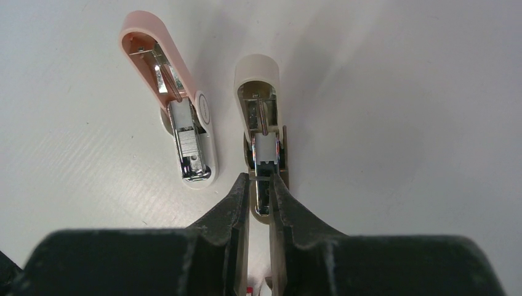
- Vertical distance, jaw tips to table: 38 mm.
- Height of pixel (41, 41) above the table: 0 mm.
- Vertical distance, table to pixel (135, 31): 67 mm.
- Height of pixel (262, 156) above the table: 24 mm.
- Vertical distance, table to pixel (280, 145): 21 mm.
